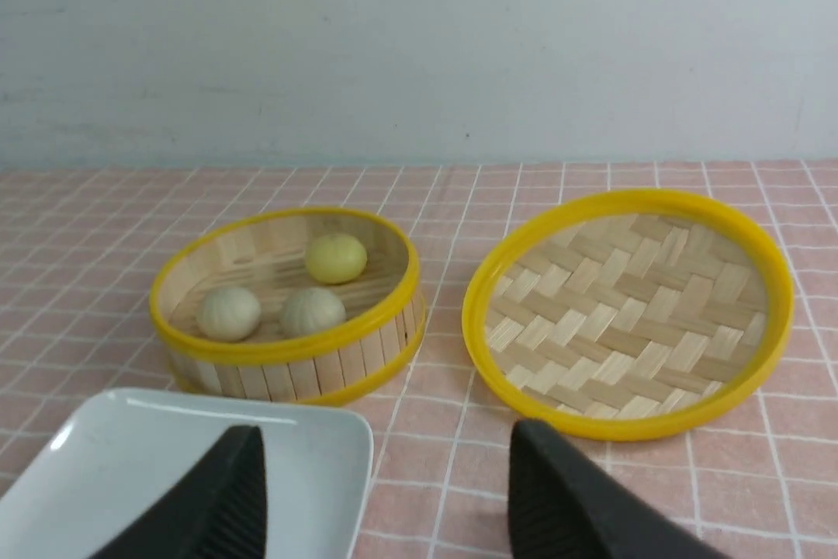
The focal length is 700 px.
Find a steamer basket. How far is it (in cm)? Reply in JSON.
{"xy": [326, 367], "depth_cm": 50.7}
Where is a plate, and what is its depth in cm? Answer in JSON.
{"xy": [140, 433], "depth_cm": 52.3}
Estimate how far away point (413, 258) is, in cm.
56.7
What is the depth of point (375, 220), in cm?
64.2
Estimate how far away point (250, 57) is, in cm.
86.9
